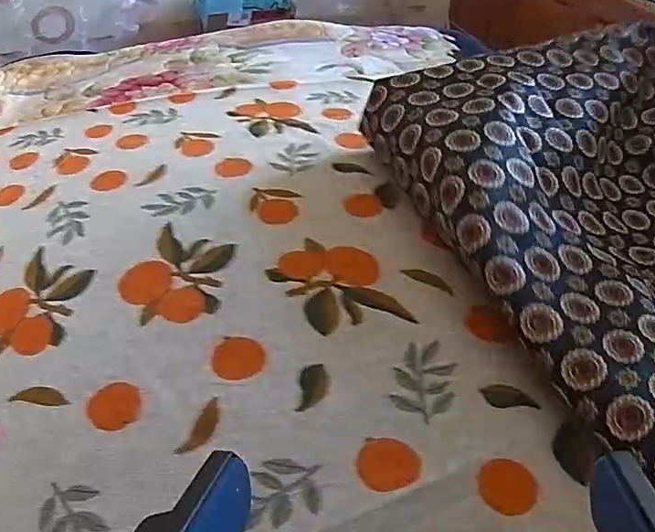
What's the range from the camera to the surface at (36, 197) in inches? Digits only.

10.6

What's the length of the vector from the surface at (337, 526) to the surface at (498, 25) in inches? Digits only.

81.5

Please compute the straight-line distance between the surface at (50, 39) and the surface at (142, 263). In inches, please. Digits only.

75.0

